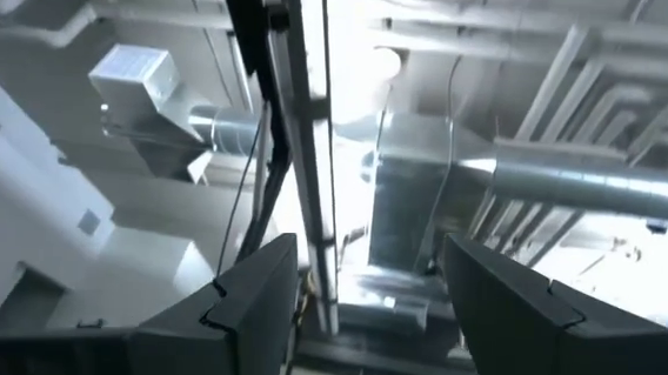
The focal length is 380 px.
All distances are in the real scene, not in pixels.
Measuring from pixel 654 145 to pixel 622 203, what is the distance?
0.472 metres

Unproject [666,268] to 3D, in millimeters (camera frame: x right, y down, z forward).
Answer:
(2890, 705, 3202)

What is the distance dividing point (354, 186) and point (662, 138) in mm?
1981

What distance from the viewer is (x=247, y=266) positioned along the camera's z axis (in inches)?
3.20

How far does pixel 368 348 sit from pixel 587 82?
3664 millimetres

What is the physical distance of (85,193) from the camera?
138.99 inches

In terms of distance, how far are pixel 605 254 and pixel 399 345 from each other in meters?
2.438

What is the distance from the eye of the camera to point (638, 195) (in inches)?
88.23

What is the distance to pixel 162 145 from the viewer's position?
2.435 meters

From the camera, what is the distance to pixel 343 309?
441.7 centimetres

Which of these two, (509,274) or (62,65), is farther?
(62,65)

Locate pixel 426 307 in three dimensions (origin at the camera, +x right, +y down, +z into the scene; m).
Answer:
(1.060, 1.373, 4.322)

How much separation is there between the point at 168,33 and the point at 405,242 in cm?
227.7

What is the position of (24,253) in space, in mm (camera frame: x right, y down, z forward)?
(-2434, 519, 3021)

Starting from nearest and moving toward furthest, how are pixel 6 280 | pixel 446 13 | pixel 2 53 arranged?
pixel 446 13, pixel 2 53, pixel 6 280

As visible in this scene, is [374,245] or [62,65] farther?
[374,245]

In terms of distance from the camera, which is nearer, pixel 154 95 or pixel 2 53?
pixel 154 95

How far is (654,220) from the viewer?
236.3cm

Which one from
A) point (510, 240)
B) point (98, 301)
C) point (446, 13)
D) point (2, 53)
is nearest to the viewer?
point (446, 13)

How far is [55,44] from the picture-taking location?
6.919 ft

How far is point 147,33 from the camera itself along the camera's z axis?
2.170m

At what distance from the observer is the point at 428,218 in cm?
280.4

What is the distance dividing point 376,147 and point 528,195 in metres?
1.007
